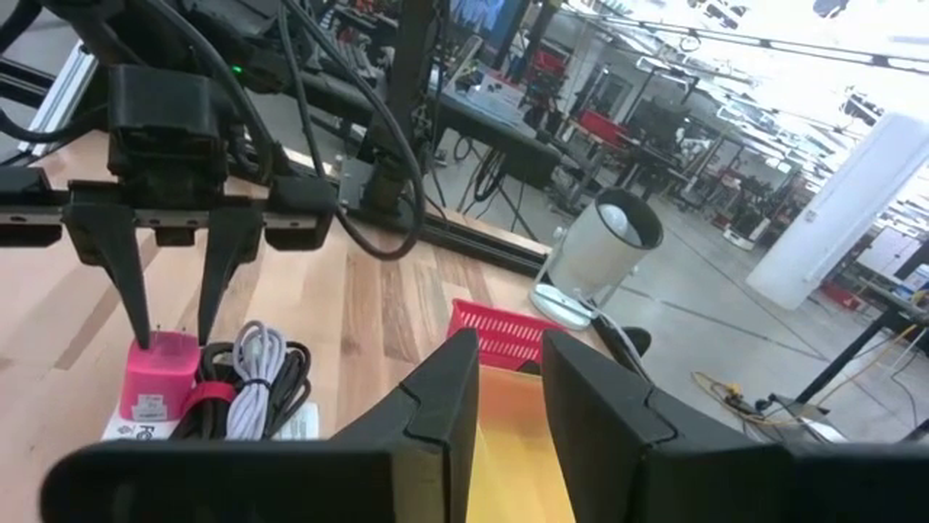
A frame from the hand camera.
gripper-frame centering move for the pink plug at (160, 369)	177 millimeters left, 86 millimeters down
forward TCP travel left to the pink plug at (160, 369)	121 millimeters
